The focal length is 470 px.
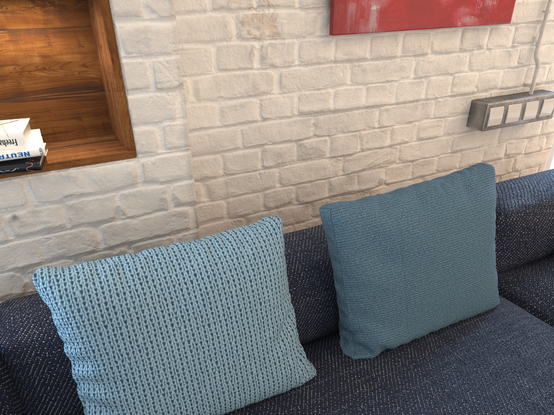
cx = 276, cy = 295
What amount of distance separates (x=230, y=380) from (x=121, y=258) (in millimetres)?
339

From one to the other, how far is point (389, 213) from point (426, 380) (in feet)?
1.37

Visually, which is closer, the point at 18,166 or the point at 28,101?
the point at 18,166

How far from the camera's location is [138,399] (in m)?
0.94

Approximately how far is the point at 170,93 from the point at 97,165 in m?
0.24

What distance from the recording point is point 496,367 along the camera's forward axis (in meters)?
1.19

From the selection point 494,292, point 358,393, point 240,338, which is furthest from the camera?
point 494,292

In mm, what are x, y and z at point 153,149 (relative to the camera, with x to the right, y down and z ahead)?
(-304, -361, 1164)

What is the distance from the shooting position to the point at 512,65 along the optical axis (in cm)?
181

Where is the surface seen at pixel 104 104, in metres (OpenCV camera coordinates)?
(-0.45, -0.49, 1.22)

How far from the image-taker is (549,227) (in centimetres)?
163

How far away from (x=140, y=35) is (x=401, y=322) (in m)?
0.91

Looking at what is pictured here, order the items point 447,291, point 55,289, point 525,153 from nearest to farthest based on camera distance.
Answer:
point 55,289 < point 447,291 < point 525,153

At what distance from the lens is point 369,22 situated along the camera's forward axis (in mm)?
1415

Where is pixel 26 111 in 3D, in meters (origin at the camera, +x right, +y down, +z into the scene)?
(-0.61, -0.45, 1.15)

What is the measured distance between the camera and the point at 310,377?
115 cm

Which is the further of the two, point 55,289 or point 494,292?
point 494,292

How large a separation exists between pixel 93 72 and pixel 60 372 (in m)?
0.74

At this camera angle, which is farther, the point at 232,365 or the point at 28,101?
the point at 28,101

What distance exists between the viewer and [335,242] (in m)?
1.13

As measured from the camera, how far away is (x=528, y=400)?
1098 mm

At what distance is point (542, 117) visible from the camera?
1.91 m

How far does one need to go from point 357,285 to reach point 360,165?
71 cm
